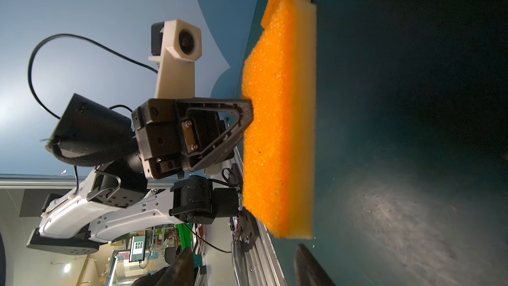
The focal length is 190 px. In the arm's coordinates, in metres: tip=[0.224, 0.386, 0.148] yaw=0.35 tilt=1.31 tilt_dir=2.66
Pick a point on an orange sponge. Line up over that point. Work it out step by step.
Orange sponge: pixel (278, 74)
Going straight down, the gripper lands at: (406, 239)
Gap right in the picture ≈ 0.027 m, after correcting for the viewing angle (in raw pixels, the point is left of the landing spot)
Gap up in the picture ≈ 0.086 m
Picture right, in the arm's axes = (cos(yaw), sin(yaw)) = (cos(0.35), sin(0.35)) = (0.939, 0.343)
Picture up, in the arm's axes = (-sin(yaw), cos(yaw)) = (-0.343, 0.939)
Move = gap right * picture right + gap up * picture up = 0.027 * (0.939, 0.343) + 0.086 * (-0.343, 0.939) = (-0.004, 0.090) m
Target = tip + move = (0.224, 0.386) + (-0.004, 0.090) = (0.220, 0.476) m
Distance to move = sqrt((-0.004)^2 + 0.090^2) = 0.090 m
Lined up already (within 0.02 m)? 0.090 >= 0.02, so no
